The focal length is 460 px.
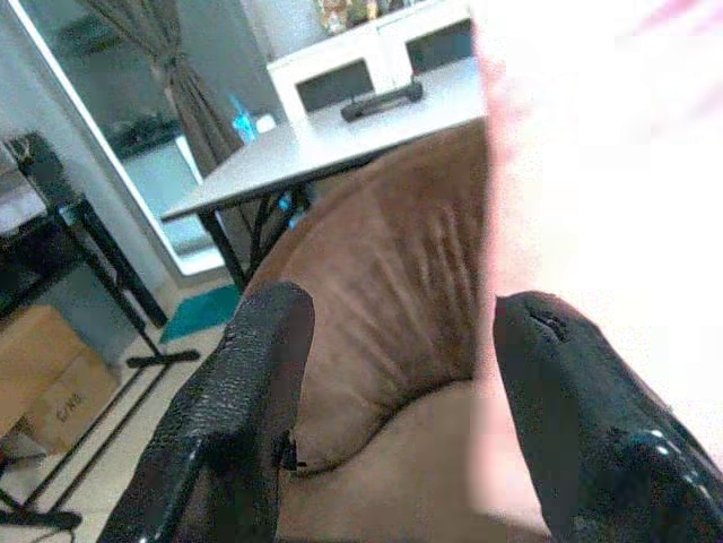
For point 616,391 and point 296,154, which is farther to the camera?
point 296,154

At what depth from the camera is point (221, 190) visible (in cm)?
94.6

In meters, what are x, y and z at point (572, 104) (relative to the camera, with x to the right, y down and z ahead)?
(0.110, -0.089, 0.246)

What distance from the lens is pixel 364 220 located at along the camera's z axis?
2.299 ft

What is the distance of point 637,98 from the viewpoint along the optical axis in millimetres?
224

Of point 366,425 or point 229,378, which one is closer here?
point 229,378

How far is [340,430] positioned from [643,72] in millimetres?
587

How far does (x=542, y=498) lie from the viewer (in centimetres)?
7.8

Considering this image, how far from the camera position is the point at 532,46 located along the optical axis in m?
0.256

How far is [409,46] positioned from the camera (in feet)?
4.247

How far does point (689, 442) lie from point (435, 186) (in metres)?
0.637

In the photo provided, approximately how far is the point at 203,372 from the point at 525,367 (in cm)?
5.5

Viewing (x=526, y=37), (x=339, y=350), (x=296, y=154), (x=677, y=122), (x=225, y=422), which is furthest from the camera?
(x=296, y=154)

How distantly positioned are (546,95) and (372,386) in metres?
0.534

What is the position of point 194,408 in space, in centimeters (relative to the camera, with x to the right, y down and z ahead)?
(-2.3, 1.9, 6.3)

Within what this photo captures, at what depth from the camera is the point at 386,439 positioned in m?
0.701

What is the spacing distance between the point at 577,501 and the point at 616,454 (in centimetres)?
1.2

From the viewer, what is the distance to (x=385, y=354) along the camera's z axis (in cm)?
70.8

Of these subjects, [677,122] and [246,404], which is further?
[677,122]

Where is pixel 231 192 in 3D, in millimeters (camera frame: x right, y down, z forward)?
(-266, -154, 902)

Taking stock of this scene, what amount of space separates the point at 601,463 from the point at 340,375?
626mm

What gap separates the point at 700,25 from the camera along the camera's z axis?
0.679 feet

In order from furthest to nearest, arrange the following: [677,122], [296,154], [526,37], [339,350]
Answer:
[296,154] → [339,350] → [526,37] → [677,122]
